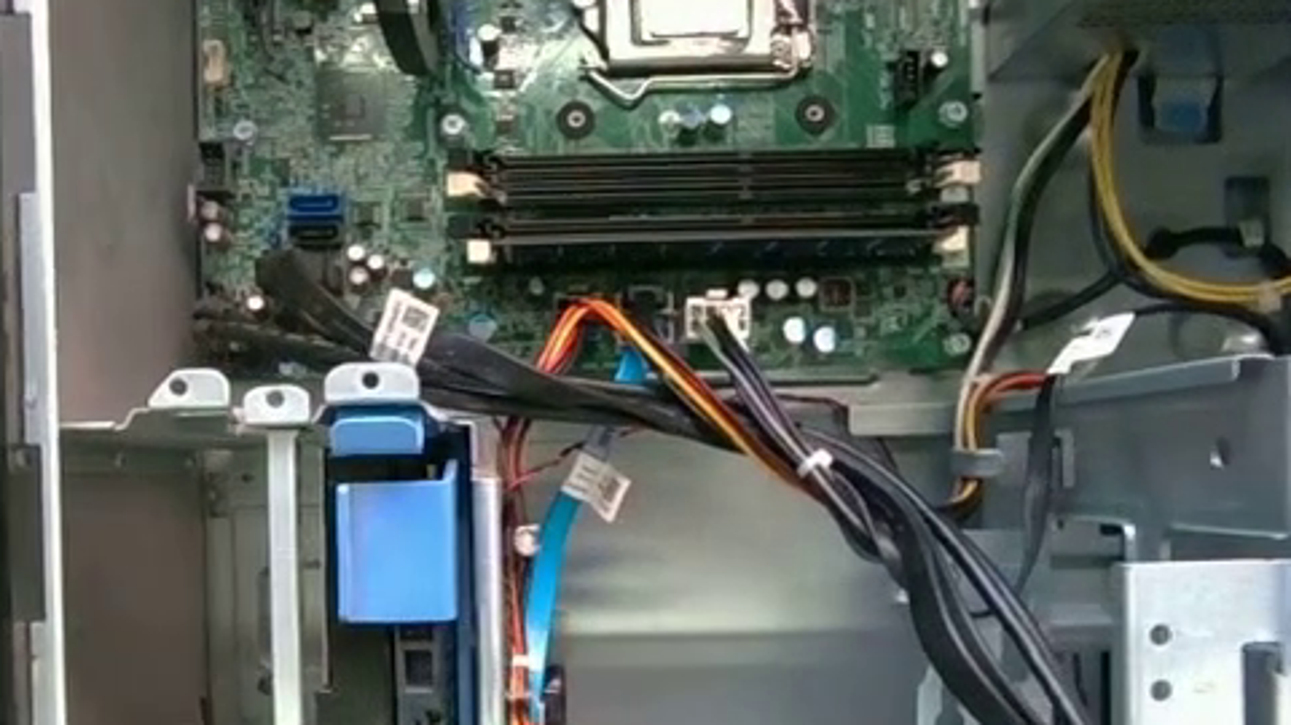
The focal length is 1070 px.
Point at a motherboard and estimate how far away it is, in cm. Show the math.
Location: (519, 76)
Edges: (199, 108), (975, 108)
Size in the image = 975 - 199 = 776 px
Physical size: about 24.4 cm
Distance = focal length * physical size / size in the image = 1070 * 24.4 / 776 = 33.6 cm
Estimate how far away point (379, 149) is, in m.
0.34
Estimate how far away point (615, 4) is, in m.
0.33
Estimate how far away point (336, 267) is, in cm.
33.0
